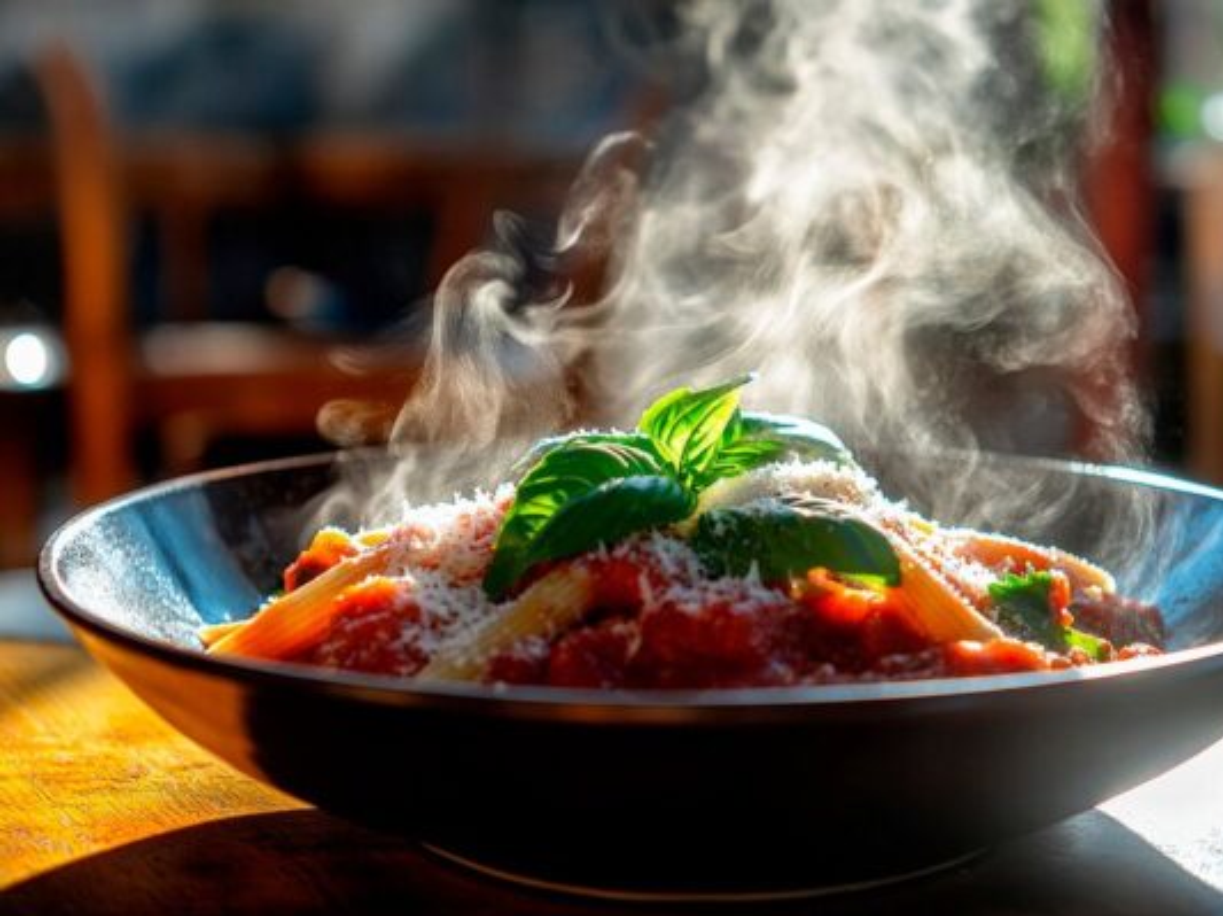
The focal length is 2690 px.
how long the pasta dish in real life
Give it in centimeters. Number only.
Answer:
19
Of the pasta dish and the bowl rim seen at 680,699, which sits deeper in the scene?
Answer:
pasta dish
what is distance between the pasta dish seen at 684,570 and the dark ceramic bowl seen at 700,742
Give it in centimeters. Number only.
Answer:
8
